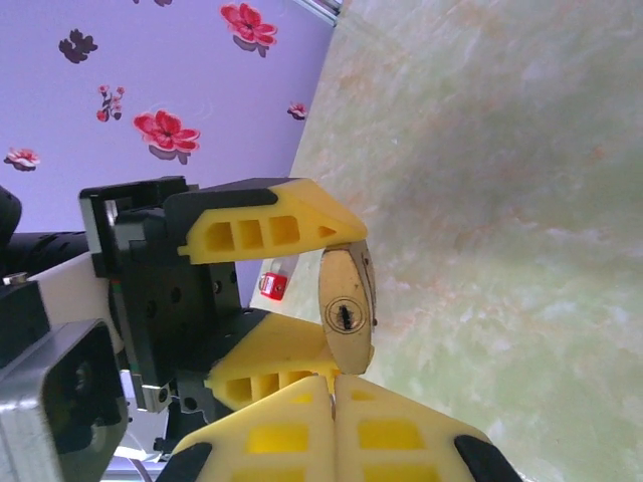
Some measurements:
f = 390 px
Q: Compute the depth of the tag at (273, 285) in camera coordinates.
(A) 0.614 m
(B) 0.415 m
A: A
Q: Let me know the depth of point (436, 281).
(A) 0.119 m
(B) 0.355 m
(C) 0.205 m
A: B
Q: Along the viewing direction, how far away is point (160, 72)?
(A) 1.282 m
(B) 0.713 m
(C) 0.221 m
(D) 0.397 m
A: B
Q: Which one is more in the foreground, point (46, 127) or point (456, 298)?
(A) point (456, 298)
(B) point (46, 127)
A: A
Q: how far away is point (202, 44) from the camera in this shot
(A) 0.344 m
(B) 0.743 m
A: B
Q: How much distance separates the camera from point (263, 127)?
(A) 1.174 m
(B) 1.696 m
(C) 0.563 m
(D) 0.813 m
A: D
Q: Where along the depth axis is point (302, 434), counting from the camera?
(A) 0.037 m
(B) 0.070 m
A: B
